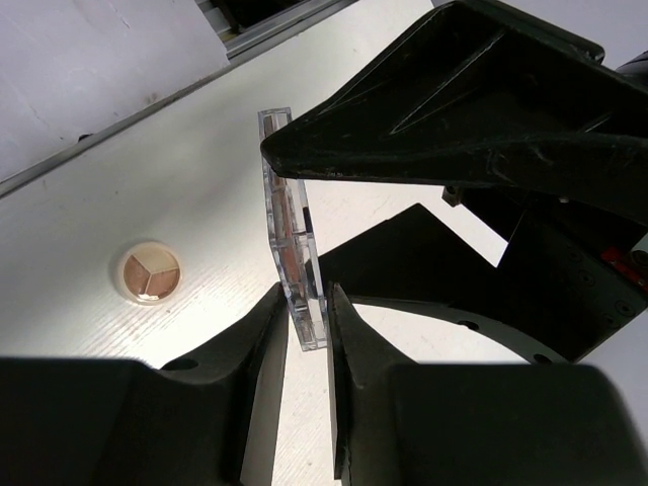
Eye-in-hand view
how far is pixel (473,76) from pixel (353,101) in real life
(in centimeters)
3.7 cm.

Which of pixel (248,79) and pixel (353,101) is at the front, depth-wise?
Pixel (353,101).

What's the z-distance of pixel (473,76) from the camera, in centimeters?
12.1 cm.

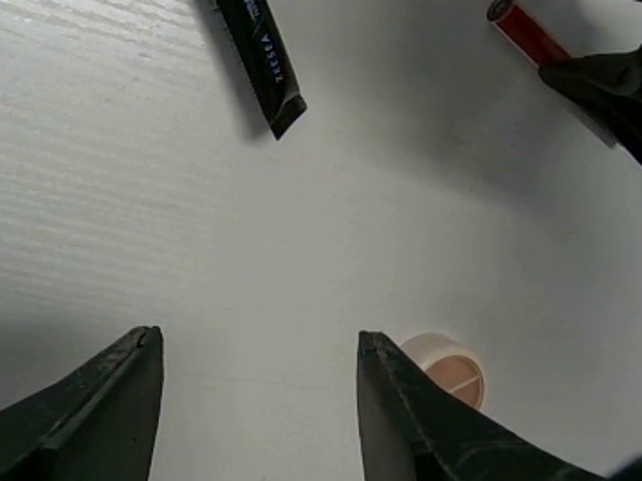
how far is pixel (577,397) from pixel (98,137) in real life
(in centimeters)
28.0 cm.

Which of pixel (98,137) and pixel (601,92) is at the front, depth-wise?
Pixel (98,137).

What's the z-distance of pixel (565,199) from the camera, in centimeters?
34.4 cm.

